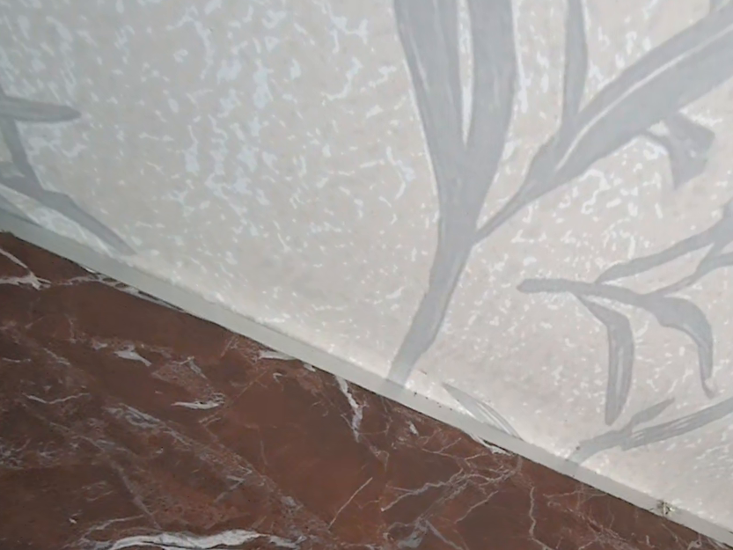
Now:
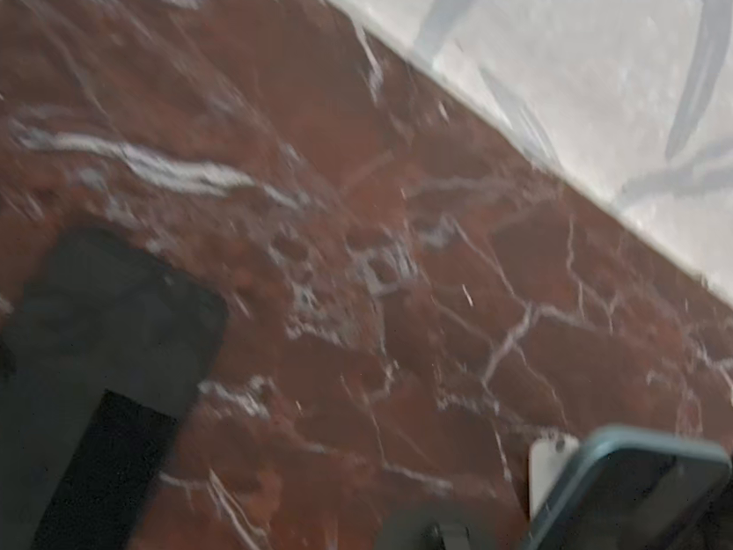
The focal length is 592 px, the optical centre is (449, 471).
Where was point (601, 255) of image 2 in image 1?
[561, 515]
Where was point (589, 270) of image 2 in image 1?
[550, 532]
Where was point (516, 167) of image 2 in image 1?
[478, 458]
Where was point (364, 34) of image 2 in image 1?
[346, 385]
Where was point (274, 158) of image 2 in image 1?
[276, 511]
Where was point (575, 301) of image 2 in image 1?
out of view
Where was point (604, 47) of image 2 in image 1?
[536, 360]
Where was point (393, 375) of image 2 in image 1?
out of view
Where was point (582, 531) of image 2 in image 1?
out of view
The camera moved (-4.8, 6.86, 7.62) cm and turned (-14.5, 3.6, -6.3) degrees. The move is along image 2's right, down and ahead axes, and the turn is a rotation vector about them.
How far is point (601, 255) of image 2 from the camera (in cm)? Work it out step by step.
In image 1: (561, 515)
Lens distortion: small, but non-square pixels can throw off triangulation
Depth by eye ≈ 46.9 cm
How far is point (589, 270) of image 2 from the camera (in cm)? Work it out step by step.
In image 1: (550, 532)
Lens distortion: small, but non-square pixels can throw off triangulation
Depth by eye ≈ 45.4 cm
